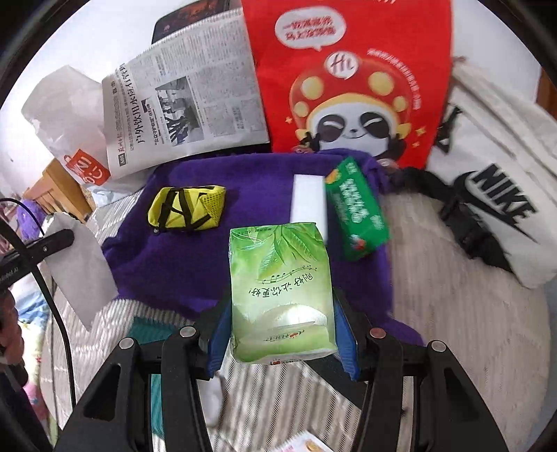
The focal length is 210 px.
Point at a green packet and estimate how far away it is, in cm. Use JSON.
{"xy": [283, 314], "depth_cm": 9.4}
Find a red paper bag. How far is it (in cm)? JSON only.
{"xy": [358, 74], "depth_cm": 17.4}
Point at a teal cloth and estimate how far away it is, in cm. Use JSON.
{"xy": [146, 330], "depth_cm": 17.2}
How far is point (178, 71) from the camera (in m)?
0.195
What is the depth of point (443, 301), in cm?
17.1
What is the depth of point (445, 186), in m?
0.220
